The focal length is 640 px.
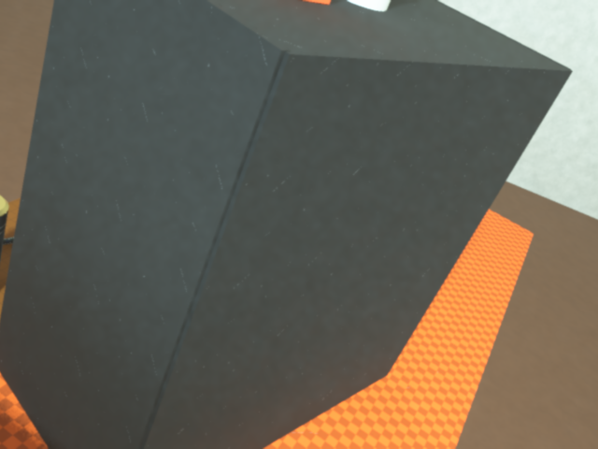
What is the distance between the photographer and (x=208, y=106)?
15.86 inches

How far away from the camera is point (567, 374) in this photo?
2.673 metres

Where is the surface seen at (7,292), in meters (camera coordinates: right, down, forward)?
(-0.300, 0.070, 0.646)

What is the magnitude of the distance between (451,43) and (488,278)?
822 millimetres

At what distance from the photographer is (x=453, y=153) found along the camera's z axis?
1.998ft

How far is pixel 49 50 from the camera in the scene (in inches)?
20.42

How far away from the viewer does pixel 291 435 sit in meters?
0.771

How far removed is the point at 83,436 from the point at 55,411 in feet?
0.166

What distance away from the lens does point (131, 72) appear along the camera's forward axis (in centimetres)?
45.1

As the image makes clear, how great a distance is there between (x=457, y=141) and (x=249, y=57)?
286 millimetres

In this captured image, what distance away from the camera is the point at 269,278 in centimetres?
50.0

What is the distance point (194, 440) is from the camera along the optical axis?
0.587 m

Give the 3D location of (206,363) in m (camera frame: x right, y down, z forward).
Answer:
(-0.074, 0.112, 0.512)

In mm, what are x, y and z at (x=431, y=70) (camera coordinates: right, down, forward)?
(99, -116, 482)

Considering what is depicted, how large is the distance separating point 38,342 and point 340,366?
0.338 meters

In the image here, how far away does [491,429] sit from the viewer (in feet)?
7.217

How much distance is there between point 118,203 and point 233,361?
0.548ft

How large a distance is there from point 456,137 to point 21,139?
244.2cm
